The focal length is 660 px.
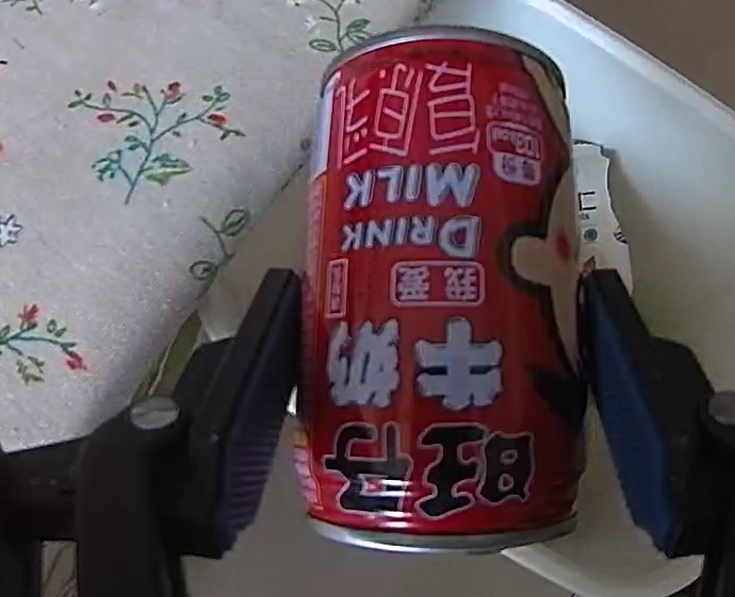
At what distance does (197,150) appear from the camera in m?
0.18

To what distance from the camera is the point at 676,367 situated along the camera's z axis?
0.286ft

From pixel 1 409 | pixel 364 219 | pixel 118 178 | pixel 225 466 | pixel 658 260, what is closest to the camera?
pixel 225 466

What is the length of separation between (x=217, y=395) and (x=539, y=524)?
2.03 inches

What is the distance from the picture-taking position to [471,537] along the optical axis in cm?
9.4

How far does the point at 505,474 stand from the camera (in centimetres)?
9.5

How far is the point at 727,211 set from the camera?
0.996 ft

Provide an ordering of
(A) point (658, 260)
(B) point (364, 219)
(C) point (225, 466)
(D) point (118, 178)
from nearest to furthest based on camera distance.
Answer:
(C) point (225, 466), (B) point (364, 219), (D) point (118, 178), (A) point (658, 260)

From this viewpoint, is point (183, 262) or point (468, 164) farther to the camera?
point (183, 262)

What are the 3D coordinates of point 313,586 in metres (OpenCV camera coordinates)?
(-0.042, 0.209, 0.437)

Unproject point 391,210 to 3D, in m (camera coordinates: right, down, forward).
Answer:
(0.004, -0.014, 0.101)

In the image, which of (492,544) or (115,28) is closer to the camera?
(492,544)

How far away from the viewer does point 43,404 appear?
156mm

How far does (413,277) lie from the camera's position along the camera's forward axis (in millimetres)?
99

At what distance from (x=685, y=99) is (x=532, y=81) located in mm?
211

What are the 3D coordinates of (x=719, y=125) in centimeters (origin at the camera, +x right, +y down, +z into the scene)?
(16.7, -7.5, 27.0)

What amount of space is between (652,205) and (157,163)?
26.9 cm

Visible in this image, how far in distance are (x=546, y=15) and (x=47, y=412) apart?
0.27 meters

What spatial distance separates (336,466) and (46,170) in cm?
13.2

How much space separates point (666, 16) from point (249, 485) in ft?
2.41

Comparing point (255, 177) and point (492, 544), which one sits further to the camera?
point (255, 177)

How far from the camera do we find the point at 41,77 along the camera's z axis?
18.8cm

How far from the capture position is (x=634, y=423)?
0.09 meters
